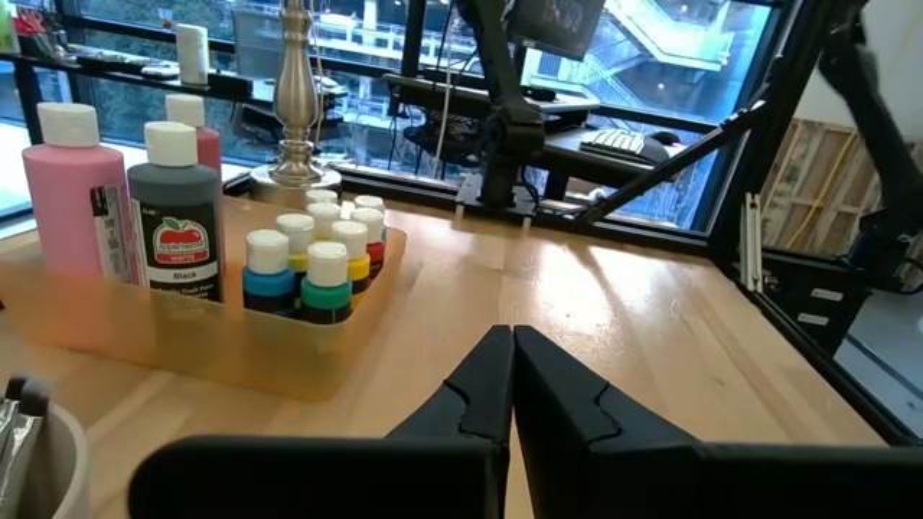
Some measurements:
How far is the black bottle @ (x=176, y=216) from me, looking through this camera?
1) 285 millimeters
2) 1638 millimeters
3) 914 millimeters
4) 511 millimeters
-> 1
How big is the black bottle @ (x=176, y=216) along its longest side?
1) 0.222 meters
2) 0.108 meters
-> 2
